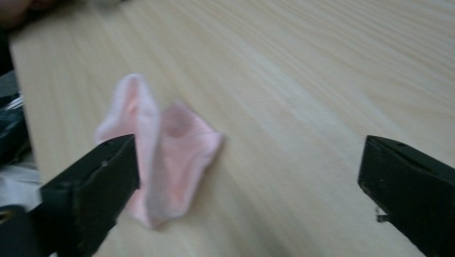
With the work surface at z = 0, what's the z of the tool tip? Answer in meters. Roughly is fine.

0.05 m

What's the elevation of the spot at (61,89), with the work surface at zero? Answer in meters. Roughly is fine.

0.00 m

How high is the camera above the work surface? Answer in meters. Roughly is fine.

0.15 m

